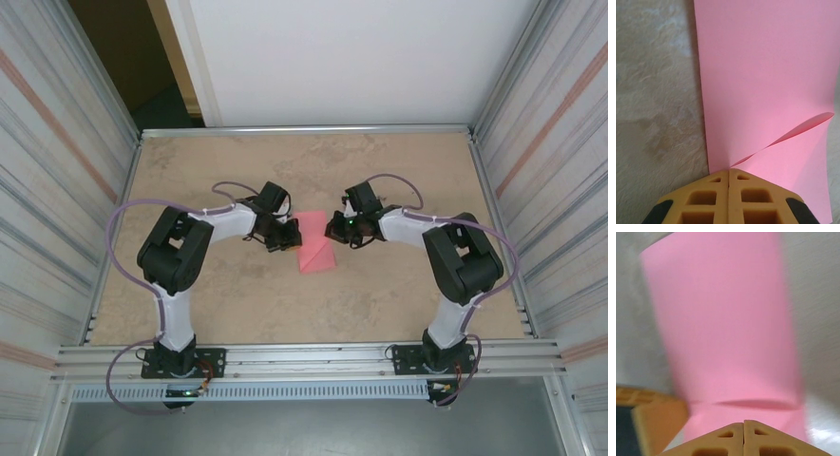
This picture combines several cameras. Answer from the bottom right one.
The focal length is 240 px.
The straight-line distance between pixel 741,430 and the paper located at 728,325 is 6.1 centimeters.
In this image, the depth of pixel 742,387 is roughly 12.8 centimeters.
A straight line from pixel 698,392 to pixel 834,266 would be 10.9 centimeters long.
